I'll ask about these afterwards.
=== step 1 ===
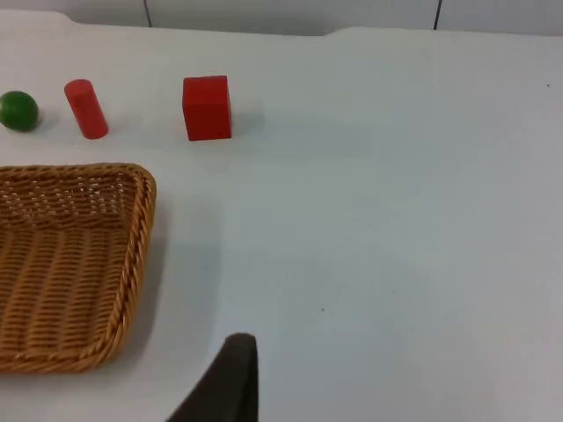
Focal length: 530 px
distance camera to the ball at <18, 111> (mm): 581
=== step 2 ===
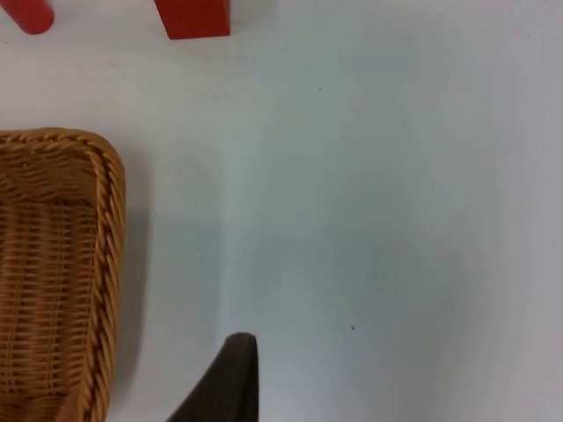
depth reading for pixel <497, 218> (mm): 368
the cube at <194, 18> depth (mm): 394
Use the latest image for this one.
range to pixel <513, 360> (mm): 343
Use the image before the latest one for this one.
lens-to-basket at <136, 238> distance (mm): 420
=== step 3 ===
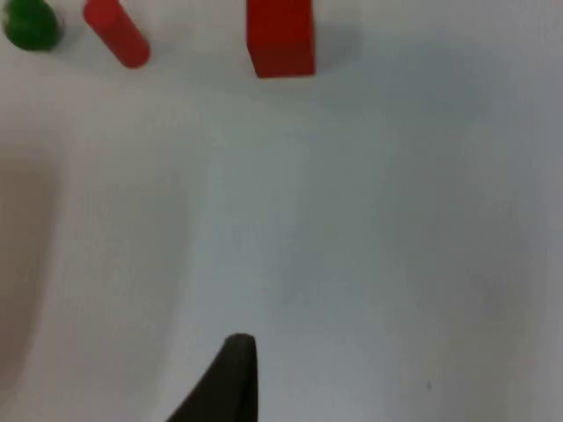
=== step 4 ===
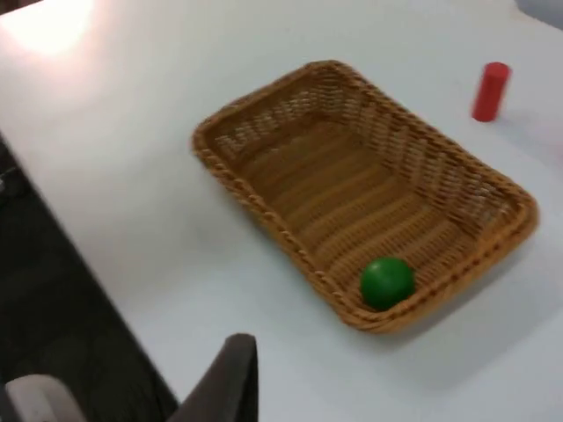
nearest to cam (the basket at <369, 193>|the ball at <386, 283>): ball
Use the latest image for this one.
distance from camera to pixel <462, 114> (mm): 623
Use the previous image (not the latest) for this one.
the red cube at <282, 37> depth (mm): 386
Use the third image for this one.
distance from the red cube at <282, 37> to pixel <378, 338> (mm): 224
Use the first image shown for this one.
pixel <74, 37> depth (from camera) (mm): 748
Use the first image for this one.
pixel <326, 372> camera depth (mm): 407
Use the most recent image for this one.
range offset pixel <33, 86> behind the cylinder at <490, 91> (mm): 114
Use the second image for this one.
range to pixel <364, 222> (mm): 372
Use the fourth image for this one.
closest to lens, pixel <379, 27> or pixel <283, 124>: pixel <283, 124>
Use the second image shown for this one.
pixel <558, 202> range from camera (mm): 369
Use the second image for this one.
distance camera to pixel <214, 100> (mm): 404
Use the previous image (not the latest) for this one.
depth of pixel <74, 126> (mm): 446
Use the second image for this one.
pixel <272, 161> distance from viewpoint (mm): 388
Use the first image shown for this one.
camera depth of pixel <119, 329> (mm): 383
